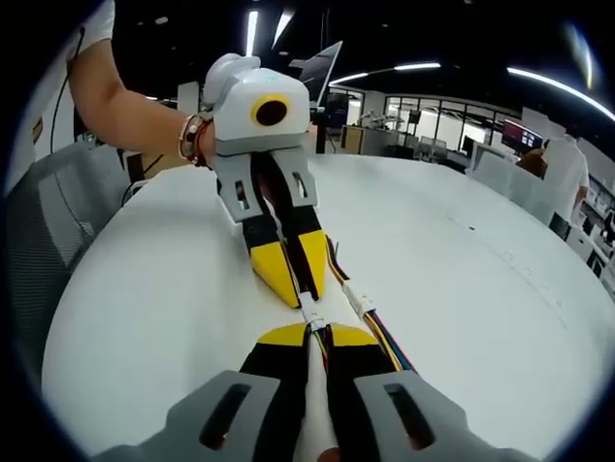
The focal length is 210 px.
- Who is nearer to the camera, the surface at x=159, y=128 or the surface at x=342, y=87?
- The surface at x=159, y=128, it seems.
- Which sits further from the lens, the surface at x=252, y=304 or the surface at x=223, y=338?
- The farther one is the surface at x=252, y=304.
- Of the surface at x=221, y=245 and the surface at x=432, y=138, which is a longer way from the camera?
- It would be the surface at x=432, y=138.
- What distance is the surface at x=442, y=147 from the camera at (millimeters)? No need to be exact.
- The surface at x=442, y=147 sits about 3841 mm away.
